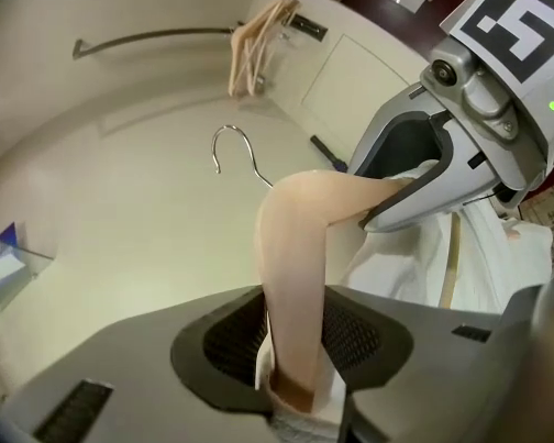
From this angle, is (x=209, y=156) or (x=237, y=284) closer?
(x=237, y=284)

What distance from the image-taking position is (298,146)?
2.300 feet

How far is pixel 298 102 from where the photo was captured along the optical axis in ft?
2.249

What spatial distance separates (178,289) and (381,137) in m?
0.487

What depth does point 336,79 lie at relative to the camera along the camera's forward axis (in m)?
0.506

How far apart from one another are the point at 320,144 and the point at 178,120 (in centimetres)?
63.1

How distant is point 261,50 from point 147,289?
868 mm

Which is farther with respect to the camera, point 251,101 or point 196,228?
point 251,101

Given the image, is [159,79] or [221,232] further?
[159,79]

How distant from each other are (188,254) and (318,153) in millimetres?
678

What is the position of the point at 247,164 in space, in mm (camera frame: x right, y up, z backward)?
(-107, 205, -573)

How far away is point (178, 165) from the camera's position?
0.479 m

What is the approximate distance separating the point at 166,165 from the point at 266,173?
1.115 ft

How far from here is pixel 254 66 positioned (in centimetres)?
52.7

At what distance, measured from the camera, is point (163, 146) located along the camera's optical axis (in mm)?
478

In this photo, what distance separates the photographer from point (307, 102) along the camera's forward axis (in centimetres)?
65.7

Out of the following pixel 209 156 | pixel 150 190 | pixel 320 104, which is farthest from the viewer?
pixel 320 104

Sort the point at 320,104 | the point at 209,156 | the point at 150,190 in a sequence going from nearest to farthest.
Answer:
the point at 150,190, the point at 209,156, the point at 320,104

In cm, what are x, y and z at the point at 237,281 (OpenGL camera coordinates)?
(-10.4, -16.2, -43.4)

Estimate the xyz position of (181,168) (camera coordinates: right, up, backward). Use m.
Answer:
(-0.306, 0.161, -0.479)

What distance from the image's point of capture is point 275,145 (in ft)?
2.145

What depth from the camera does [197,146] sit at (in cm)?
52.3

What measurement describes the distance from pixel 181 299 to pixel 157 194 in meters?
0.297
